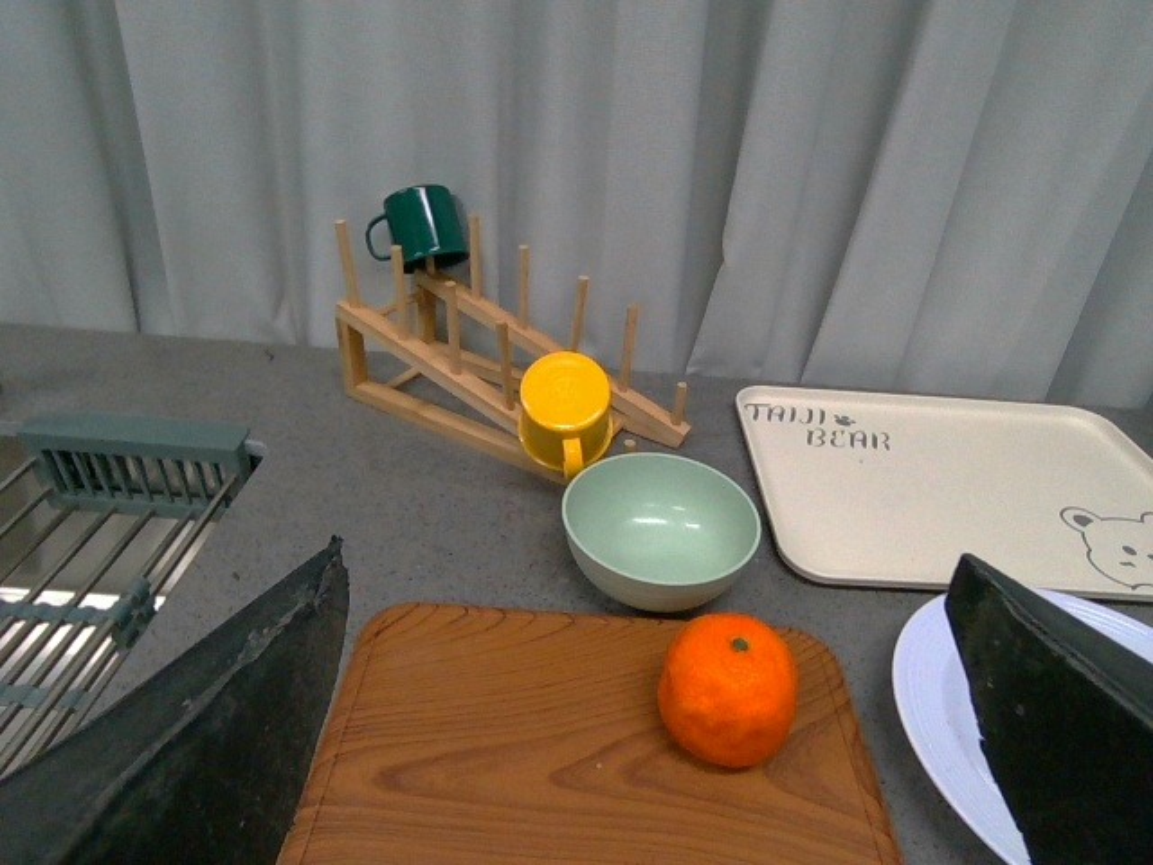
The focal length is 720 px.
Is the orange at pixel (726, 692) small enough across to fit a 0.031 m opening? no
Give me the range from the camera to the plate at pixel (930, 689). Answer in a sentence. The distance from the camera to the plate at pixel (930, 689) is 41.8 cm.
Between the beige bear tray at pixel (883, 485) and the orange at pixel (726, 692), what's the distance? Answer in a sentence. The distance from the beige bear tray at pixel (883, 485) to the orange at pixel (726, 692) is 35.5 cm.
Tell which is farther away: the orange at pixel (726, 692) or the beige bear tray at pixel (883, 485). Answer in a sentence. As for the orange at pixel (726, 692) and the beige bear tray at pixel (883, 485), the farther away is the beige bear tray.
